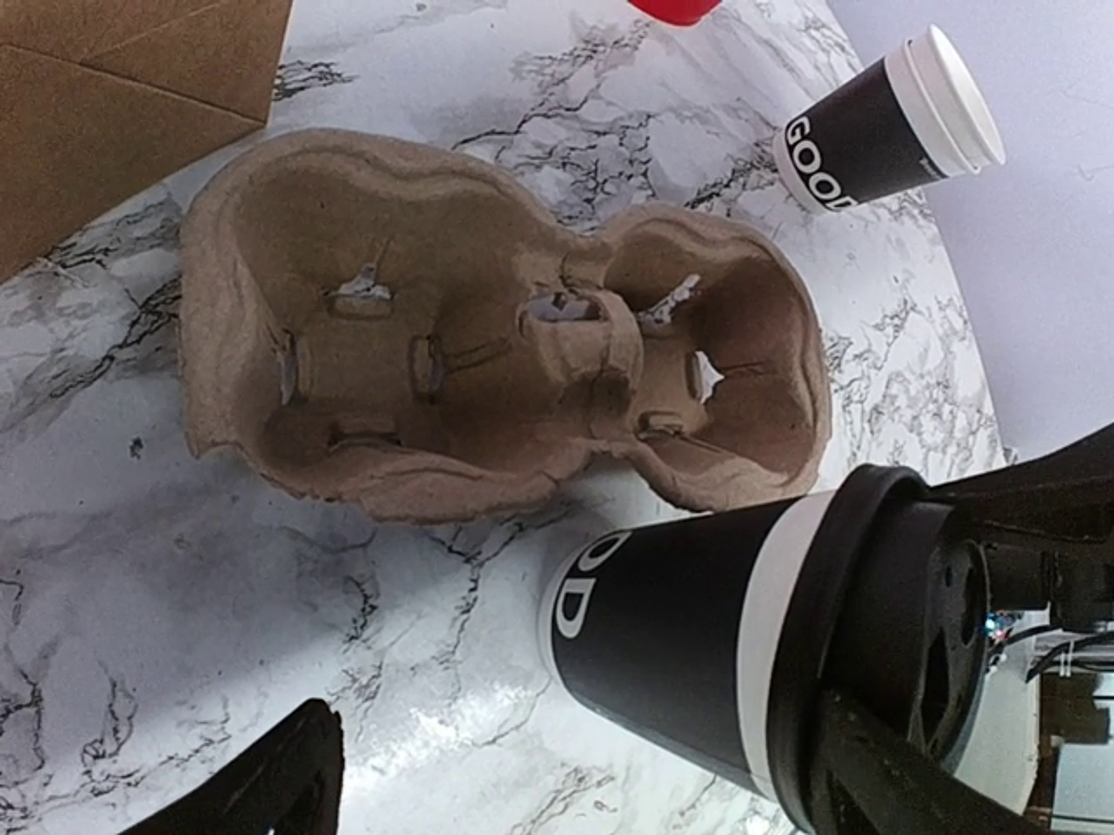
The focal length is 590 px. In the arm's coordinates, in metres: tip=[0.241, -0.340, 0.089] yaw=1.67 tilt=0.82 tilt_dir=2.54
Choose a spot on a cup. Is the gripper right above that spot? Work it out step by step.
Cup: at (907, 126)
Going straight down, the gripper lands at: (412, 650)
Error right in the picture ≈ 0.211 m
Error up in the picture ≈ 0.227 m
Picture right, in the arm's axes = (cos(yaw), sin(yaw)) = (cos(1.67), sin(1.67)) = (-0.099, 0.995)
Picture up, in the arm's axes = (-sin(yaw), cos(yaw)) = (-0.995, -0.099)
Move = error right × picture right + error up × picture up = 0.211 × (-0.099, 0.995) + 0.227 × (-0.995, -0.099) = (-0.247, 0.187) m
Target = tip + move = (0.241, -0.340) + (-0.247, 0.187) = (-0.006, -0.153) m
Length of the move = √((-0.247)² + 0.187²) = 0.310 m
Lined up (within 0.02 m)? 0.310 ≥ 0.02, so no
